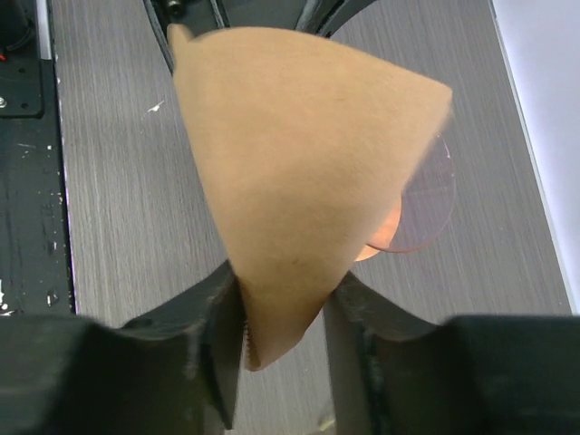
How much distance separates the camera from the surface at (169, 371), in centimetres? No need to be exact. Format: JSON
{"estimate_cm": 5}
The surface at (530, 228) vs the surface at (381, 192), which is nearer the lens? Format: JSON
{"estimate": "surface at (381, 192)"}
Let me know the depth of the surface at (367, 232). (in centimetres) No need to be exact. Format: JSON
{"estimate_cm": 11}
I'd like the distance from the camera to the surface at (500, 301). (in centimetres) No need to be exact. Format: JSON
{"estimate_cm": 53}
Tell me how far into the scene the surface at (93, 68) sits, measured from the camera. (in centimetres) No need to be exact. Format: JSON
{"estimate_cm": 40}
